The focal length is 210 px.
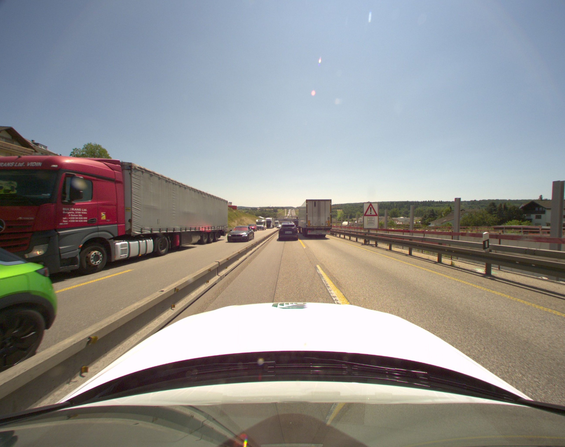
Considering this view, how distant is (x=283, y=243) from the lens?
16633 mm

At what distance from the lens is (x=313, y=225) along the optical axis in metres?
21.3

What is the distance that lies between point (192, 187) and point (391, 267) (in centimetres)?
1235

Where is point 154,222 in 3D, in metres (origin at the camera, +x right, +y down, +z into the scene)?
(-6.10, 0.00, 9.76)

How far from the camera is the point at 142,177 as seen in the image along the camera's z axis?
9098 millimetres

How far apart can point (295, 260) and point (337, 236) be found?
57.6ft

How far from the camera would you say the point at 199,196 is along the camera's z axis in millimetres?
14973

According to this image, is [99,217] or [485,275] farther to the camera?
[99,217]

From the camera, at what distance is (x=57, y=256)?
276cm

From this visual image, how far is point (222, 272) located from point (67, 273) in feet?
11.7

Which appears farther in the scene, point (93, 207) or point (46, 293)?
point (93, 207)

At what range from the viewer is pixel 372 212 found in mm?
15574

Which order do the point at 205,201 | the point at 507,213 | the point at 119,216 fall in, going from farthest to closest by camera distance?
the point at 507,213 > the point at 205,201 > the point at 119,216

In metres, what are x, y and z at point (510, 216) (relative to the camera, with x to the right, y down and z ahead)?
(76.60, -1.91, 72.21)

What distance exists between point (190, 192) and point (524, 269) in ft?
48.7

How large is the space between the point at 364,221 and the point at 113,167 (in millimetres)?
15068

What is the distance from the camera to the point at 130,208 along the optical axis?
838cm

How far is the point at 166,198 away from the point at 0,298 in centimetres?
946

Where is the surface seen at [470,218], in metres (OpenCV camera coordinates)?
(62.73, -1.31, 71.92)

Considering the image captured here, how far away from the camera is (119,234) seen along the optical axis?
7.78 m

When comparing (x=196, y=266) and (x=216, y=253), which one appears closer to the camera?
(x=196, y=266)

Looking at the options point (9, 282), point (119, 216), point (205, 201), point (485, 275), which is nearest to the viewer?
point (9, 282)

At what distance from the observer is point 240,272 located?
6.55 meters
